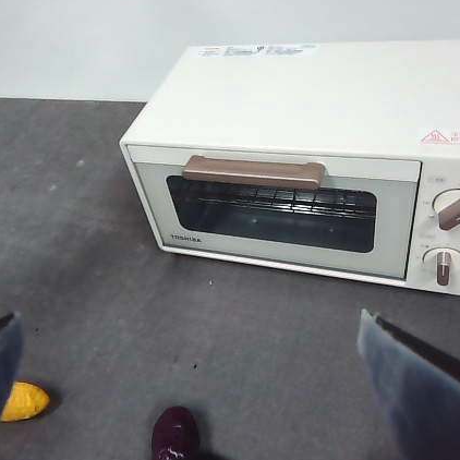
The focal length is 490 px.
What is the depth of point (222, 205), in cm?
53.9
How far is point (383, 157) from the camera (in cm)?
42.3
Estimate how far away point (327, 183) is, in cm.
46.4
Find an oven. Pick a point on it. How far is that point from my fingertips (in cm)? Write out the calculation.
Where the fingertips would meet: at (197, 325), depth ≈ 13.4 cm
Oven: at (322, 167), depth ≈ 44.6 cm
Forward = object depth - fingertip depth = 44.6 - 13.4 = 31.2 cm
Right of the fingertips ≈ 11.3 cm
Down from the fingertips ≈ -8.3 cm
Distance = √(forward² + right² + down²) = √(31.2² + 11.3² + (-8.3)²) = 34.2 cm
